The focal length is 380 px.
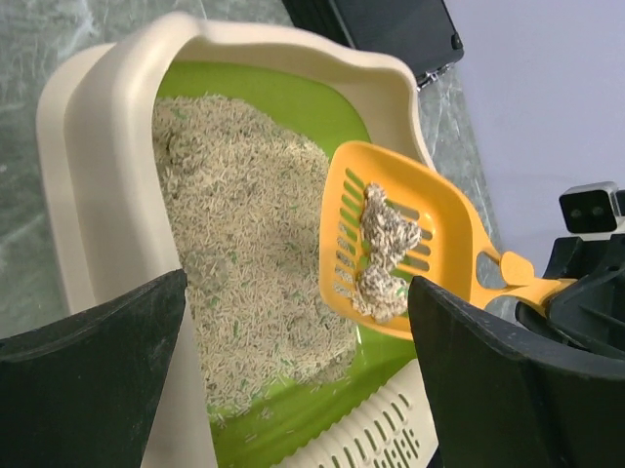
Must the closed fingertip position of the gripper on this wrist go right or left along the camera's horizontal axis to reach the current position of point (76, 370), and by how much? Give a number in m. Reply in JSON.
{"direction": "left", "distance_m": 0.044}

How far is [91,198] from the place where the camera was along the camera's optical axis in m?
0.184

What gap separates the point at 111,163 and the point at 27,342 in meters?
0.108

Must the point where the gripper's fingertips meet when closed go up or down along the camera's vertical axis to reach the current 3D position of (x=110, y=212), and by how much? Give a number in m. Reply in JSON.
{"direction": "up", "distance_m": 0.029}

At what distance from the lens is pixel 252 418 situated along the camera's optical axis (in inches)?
12.50

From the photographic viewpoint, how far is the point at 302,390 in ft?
1.162

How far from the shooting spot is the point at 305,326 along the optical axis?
1.189 feet

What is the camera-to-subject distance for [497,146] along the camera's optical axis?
723 mm

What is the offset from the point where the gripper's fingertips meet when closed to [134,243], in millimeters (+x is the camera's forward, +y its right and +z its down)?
(14, -70, -15)

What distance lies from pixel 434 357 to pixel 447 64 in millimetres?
575

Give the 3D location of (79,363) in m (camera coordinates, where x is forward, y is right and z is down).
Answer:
(0.082, -0.050, 0.028)

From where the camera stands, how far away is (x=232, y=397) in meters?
0.310

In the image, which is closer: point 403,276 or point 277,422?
point 403,276

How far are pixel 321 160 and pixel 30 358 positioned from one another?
34.5cm

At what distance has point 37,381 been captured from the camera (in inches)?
2.74

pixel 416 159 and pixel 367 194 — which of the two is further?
pixel 416 159

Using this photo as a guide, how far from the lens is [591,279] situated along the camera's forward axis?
0.911ft

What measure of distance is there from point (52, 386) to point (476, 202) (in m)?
0.687

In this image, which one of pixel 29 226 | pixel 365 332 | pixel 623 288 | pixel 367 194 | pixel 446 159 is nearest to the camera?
pixel 367 194

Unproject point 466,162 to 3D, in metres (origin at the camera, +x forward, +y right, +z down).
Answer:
(0.670, 0.273, -0.131)

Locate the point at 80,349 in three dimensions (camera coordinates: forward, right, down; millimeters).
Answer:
(82, -50, 25)

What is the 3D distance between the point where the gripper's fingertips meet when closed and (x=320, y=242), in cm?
5.2

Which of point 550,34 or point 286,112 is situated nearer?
point 286,112

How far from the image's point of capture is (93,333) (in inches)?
3.43

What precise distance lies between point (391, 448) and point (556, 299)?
162 mm

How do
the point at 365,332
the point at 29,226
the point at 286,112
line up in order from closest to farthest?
the point at 29,226
the point at 286,112
the point at 365,332

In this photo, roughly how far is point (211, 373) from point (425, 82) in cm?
49.5
